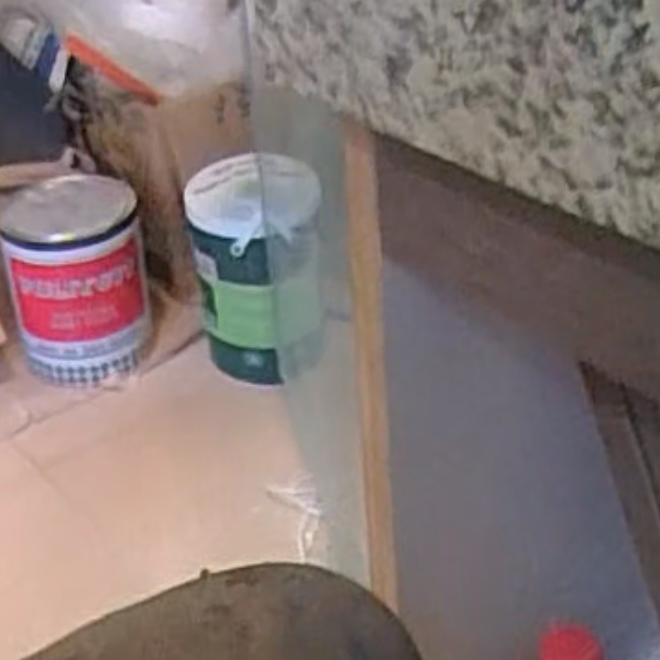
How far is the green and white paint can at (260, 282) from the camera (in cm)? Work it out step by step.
Endpoints: (253, 152), (251, 384)
True size ~ 27.1 cm
Size in the image = sqrt((253 - 251)**2 + (384 - 152)**2) = 232 px
Focal length ~ 1180 px
Distance = focal length * true size / size in the image = 1180 * 27.1 / 232 = 137.8 cm
